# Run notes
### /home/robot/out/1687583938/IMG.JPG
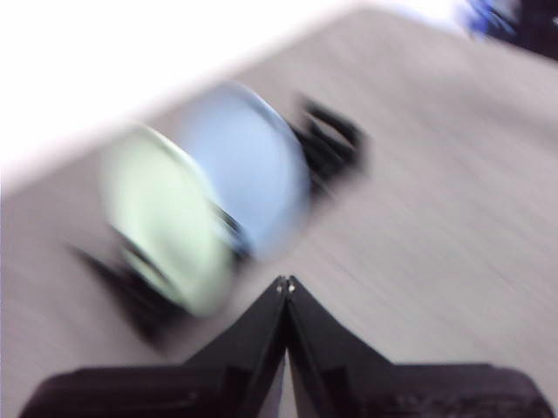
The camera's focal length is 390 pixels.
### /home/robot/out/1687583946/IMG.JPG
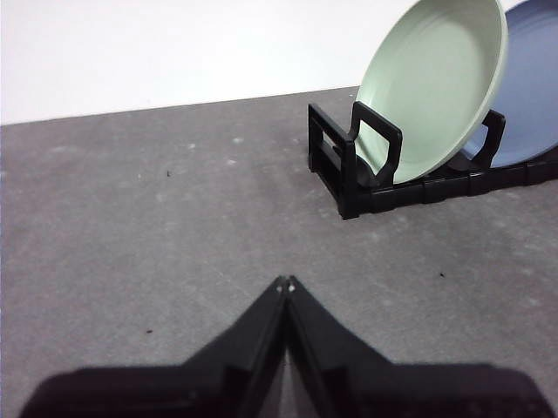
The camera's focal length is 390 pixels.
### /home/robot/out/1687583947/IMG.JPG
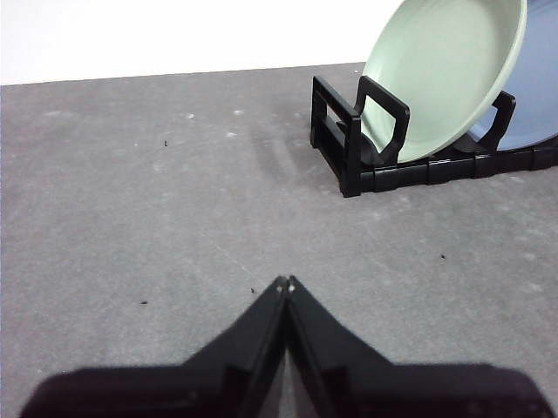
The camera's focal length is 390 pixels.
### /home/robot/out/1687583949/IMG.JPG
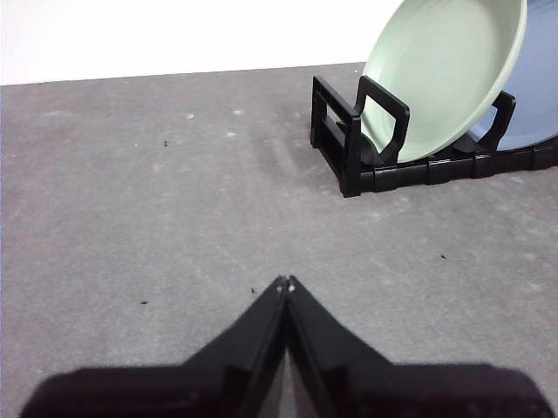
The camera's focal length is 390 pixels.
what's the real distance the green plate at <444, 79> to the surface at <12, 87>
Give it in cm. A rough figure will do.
63
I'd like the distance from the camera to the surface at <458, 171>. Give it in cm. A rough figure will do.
39
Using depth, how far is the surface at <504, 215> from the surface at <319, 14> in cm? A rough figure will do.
50
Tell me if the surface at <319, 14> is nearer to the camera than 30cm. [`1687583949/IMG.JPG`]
no
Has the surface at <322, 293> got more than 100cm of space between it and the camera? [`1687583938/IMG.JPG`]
no
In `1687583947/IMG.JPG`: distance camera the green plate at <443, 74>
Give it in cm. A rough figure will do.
38
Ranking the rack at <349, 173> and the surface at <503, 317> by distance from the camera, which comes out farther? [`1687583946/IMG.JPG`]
rack at <349, 173>
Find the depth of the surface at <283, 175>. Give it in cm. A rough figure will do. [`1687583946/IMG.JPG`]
46
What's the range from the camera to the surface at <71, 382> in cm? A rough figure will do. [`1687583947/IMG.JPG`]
5
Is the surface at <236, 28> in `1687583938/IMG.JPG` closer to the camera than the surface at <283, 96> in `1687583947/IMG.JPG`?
no
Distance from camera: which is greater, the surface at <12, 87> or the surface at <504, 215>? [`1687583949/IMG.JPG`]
surface at <12, 87>
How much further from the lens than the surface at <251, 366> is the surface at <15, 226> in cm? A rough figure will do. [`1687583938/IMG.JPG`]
54
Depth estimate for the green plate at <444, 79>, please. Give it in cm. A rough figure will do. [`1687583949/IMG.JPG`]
37
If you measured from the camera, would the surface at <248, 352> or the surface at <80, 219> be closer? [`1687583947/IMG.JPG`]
surface at <248, 352>
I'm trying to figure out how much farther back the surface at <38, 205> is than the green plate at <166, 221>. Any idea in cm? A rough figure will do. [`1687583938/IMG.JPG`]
15
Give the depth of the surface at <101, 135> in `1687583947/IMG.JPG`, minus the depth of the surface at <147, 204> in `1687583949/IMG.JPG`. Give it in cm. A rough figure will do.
12
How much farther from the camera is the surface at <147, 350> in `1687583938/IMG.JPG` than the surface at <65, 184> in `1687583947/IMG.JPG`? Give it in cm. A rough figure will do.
8
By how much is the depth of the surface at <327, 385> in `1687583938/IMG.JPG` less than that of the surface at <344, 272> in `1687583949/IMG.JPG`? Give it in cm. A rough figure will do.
22
